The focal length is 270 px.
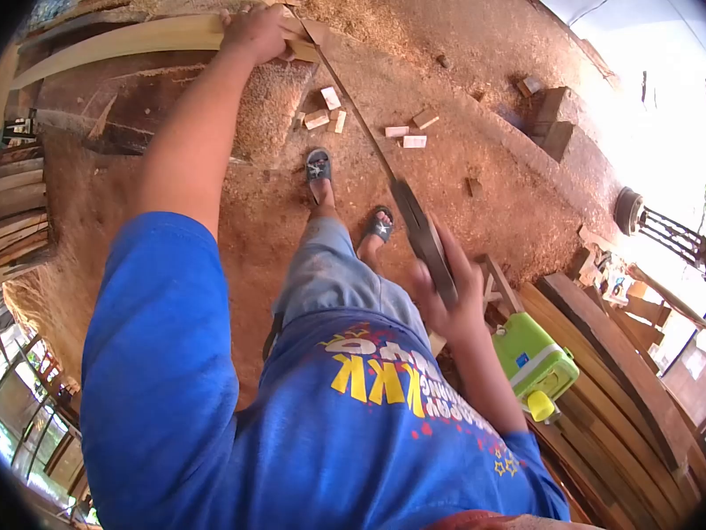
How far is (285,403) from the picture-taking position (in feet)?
0.53

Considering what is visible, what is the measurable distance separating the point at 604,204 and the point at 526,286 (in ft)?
2.94

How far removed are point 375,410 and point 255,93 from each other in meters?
0.53

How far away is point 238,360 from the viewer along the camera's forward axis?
5.344 feet

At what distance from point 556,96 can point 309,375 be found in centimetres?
238.7

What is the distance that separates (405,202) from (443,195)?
1.03 metres

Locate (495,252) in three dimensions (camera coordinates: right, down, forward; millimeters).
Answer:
(771, -64, 1322)

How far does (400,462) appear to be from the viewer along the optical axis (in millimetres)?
150

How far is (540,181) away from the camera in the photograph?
1.11m

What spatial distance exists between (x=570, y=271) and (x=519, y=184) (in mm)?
694

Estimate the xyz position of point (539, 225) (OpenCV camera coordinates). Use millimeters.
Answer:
(1043, -216, 1243)

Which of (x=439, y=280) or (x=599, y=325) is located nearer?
(x=439, y=280)

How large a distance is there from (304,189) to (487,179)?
89.1 cm

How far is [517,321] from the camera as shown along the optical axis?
0.93m

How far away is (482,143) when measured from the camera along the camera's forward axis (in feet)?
3.50

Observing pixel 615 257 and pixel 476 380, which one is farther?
pixel 615 257

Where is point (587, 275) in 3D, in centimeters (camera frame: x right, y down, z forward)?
(149.2, 8.2, 124.9)

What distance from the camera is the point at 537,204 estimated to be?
1.20m

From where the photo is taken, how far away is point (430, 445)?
177 mm

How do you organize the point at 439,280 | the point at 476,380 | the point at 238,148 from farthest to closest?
the point at 238,148 > the point at 476,380 > the point at 439,280

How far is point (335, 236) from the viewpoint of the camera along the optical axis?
646 mm

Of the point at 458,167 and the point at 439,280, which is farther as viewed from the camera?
the point at 458,167

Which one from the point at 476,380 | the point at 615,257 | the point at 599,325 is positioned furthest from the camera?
the point at 615,257
